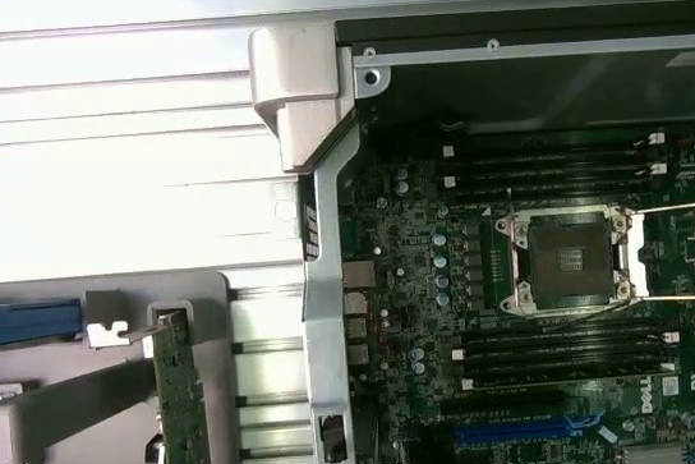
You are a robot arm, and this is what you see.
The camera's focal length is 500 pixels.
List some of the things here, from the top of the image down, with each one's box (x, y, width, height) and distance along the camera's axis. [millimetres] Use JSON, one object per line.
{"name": "black plastic part", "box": [298, 175, 21, 86], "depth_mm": 217}
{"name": "blue plastic part", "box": [455, 413, 148, 33], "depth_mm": 349}
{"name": "black plastic part", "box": [319, 415, 29, 49], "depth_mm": 205}

